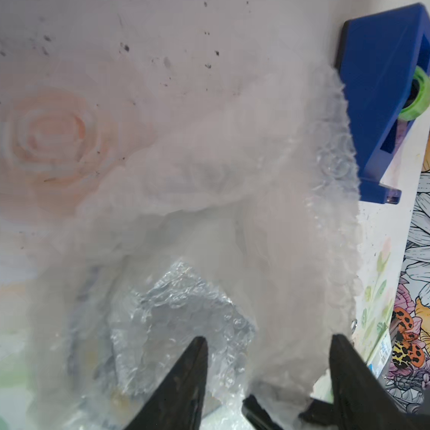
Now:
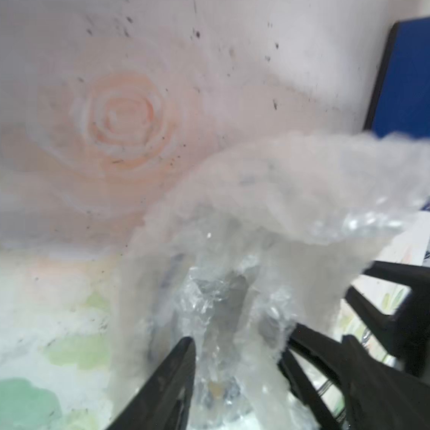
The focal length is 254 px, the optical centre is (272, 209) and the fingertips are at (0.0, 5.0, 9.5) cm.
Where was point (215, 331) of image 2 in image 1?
[169, 339]
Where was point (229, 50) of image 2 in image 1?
[164, 61]
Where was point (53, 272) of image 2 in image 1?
out of view
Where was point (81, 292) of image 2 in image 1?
[21, 313]
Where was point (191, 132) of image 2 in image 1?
[130, 144]
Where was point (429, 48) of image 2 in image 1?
[377, 45]
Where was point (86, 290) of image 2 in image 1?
[27, 310]
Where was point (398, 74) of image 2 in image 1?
[351, 72]
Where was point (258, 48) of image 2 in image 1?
[196, 56]
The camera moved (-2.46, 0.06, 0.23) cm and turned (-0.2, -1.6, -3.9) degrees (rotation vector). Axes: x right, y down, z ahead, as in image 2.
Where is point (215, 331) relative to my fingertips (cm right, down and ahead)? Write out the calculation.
Same point in image 1: (169, 339)
Lens distortion: small
Without the rotation = (169, 339) rotated by (0.2, 1.6, 3.9) degrees = (169, 329)
Parallax in x = 169 - 215 = -46 px
Pixels from centre = 169 - 272 = -103 px
Depth = (focal length * move right - pixels from centre * move ahead) / parallax = (254 * (-2.46) - (-103) * 0.23) / (-46) = (-624.84 - (-23.69)) / (-46) = -601.15 / (-46) = 13.1 cm
Right of the camera ≈ -2.9 cm
Down from the camera ≈ 5.9 cm
From the fingertips = (right, down, depth) - fingertips = (-2.9, 5.9, 13.1) - (0.0, 5.0, 9.5) = (-2.9, 0.9, 3.6) cm
Between the fingers? no
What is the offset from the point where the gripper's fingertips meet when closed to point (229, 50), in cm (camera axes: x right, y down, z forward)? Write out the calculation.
Same point in image 1: (164, 61)
Lens distortion: small
Without the rotation = (164, 61) rotated by (0.2, 1.6, 3.9) degrees = (182, 55)
Parallax in x = 182 - 229 = -47 px
Pixels from centre = 182 - 272 = -90 px
Depth = (focal length * move right - pixels from centre * move ahead) / parallax = (254 * (-2.46) - (-90) * 0.23) / (-47) = (-624.84 - (-20.7)) / (-47) = -604.14 / (-47) = 12.9 cm
Right of the camera ≈ -2.1 cm
Down from the camera ≈ -7.6 cm
From the fingertips = (right, down, depth) - fingertips = (-2.1, -7.6, 12.9) - (0.0, 5.0, 9.5) = (-2.1, -12.6, 3.4) cm
Between the fingers? no
